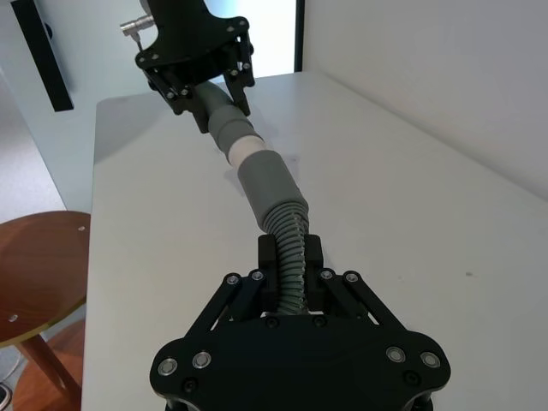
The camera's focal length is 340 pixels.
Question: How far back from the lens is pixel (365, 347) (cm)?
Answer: It's about 10.7 centimetres away.

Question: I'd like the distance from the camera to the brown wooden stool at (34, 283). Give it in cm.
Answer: About 66.4 centimetres.

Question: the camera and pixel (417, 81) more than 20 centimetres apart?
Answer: Yes

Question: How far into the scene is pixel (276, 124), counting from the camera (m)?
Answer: About 0.553 metres.

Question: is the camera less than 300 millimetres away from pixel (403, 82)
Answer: No

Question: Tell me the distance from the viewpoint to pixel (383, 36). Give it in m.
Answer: The camera is 0.564 metres from pixel (383, 36).

